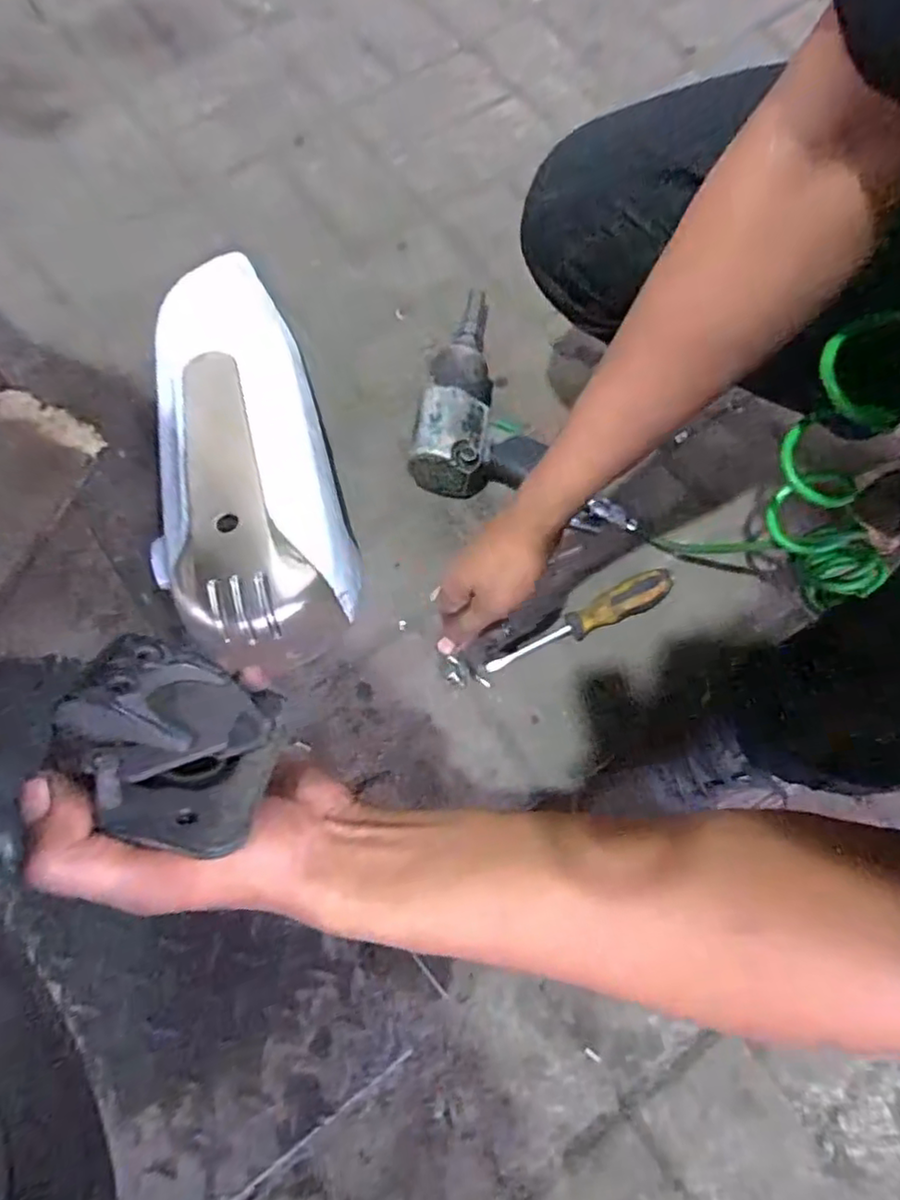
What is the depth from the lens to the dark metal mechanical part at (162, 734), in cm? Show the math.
Opposite edges: (58, 703), (267, 790)
Actual span parallel to the image plane: about 8.7 cm
Span in the image = sqrt((267 - 58)^2 + (790 - 703)^2) = 226 px
Focal length: about 640 px
Distance = focal length * actual span / span in the image = 640 * 8.7 / 226 = 24.6 cm
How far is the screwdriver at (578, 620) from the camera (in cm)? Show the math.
Opposite edges: (482, 661), (674, 579)
Actual span parallel to the image plane: about 20.1 cm
Span in the image = sqrt((674 - 482)^2 + (661 - 579)^2) = 209 px
Distance = focal length * actual span / span in the image = 640 * 20.1 / 209 = 61.6 cm
